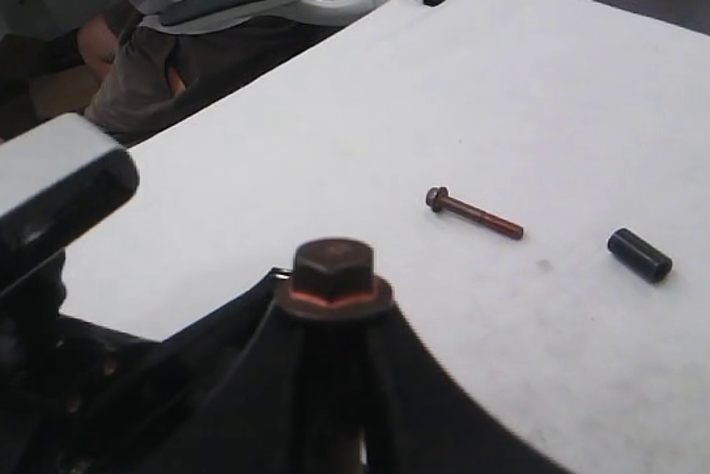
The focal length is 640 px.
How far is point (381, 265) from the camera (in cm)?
45.7
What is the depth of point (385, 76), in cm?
63.6
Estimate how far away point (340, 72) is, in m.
0.667
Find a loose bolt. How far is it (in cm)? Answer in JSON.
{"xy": [471, 214], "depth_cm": 45.8}
